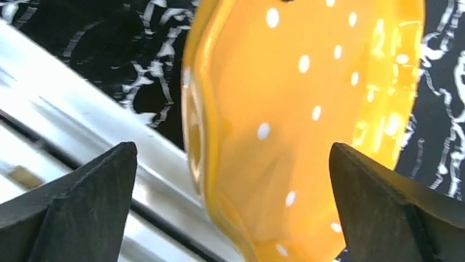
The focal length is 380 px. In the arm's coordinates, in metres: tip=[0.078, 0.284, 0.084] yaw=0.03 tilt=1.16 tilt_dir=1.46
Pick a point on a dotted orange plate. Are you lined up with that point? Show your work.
Dotted orange plate: pixel (285, 80)
Where the gripper would land if it went straight down: (231, 153)
Gap right in the picture ~ 0.024 m
Gap up in the picture ~ 0.031 m
Picture right, in the arm's axes = (cos(yaw), sin(yaw)) = (cos(0.03), sin(0.03)) = (1.000, 0.030)
Picture up, in the arm's axes = (-sin(yaw), cos(yaw)) = (-0.030, 1.000)
Move = gap right * picture right + gap up * picture up = 0.024 * (1.000, 0.030) + 0.031 * (-0.030, 1.000) = (0.023, 0.032) m
Target = tip + move = (0.078, 0.284) + (0.023, 0.032) = (0.101, 0.316) m
Length of the move = sqrt(0.023**2 + 0.032**2) = 0.039 m
Lined up (within 0.02 m)? 0.039 >= 0.02, so no
